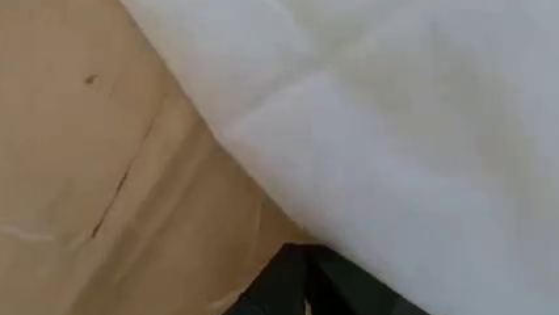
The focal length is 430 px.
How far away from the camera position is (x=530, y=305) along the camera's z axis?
0.111 m

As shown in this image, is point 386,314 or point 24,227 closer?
point 386,314

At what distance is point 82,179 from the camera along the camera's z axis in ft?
0.340

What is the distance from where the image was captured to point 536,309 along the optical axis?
0.365 feet

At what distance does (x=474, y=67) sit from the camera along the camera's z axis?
11.4 centimetres

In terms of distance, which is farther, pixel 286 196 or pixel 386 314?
pixel 286 196

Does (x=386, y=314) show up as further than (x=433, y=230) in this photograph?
No

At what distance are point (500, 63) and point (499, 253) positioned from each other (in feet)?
0.162

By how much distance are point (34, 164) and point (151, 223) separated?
0.032 metres

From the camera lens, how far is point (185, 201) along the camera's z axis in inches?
4.22

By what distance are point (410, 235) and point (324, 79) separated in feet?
0.151

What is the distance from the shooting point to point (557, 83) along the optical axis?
4.56 inches

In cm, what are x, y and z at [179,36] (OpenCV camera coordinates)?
(-2.6, -3.1, 10.9)

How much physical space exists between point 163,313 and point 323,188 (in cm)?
5.2

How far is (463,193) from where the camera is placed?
0.113 meters

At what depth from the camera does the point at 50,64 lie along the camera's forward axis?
104mm

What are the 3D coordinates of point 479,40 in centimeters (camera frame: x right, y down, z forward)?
(5.1, -3.0, 11.4)

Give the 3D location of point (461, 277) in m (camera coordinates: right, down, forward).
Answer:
(0.047, 0.031, 0.111)

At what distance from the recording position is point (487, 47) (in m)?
0.114

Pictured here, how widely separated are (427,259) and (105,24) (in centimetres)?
10.2

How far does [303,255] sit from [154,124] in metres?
0.051
